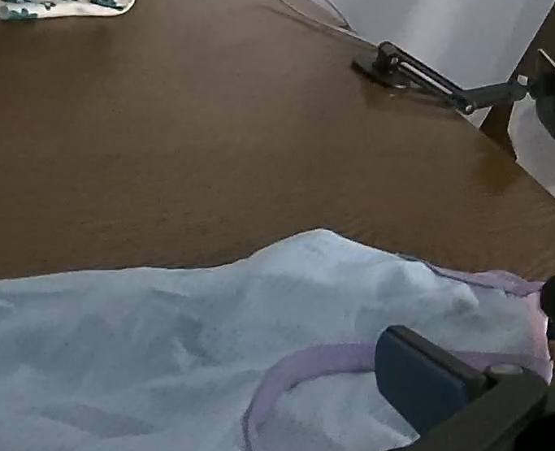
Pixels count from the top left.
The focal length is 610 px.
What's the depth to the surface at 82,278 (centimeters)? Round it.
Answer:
I'd estimate 23 centimeters.
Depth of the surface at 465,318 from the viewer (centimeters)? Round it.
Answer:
27 centimeters or so.
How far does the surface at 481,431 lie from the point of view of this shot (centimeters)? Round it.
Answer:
Estimated at 8 centimeters.
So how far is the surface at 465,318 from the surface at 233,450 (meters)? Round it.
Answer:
Roughly 0.13 meters in a straight line.
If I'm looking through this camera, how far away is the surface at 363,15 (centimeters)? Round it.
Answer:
Approximately 97 centimeters.
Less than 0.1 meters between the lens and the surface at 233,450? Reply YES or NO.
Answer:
NO
